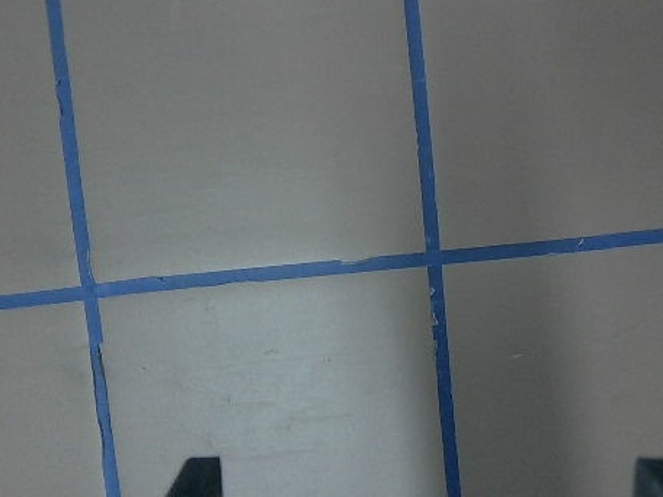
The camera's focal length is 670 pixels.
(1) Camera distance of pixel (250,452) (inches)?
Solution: Close to 19.1 in.
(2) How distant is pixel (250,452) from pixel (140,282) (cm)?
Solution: My estimate is 14.3 cm.
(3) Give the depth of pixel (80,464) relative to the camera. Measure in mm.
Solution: Maybe 493 mm.
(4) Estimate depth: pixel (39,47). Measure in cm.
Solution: Around 46.7 cm.
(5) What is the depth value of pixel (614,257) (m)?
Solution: It's about 0.454 m away.
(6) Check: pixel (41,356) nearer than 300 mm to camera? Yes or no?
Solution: No
